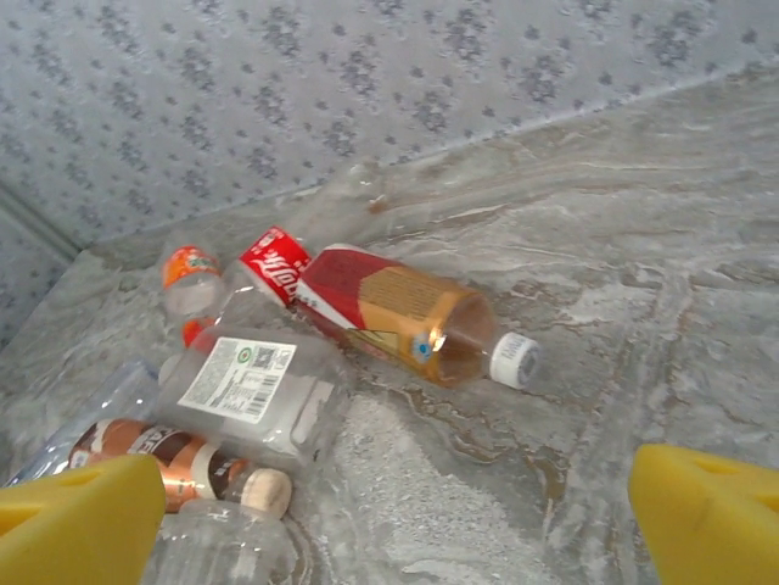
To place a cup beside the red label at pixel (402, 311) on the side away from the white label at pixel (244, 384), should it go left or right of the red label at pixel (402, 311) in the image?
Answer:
Right.
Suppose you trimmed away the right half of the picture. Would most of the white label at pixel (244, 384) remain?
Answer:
Yes.
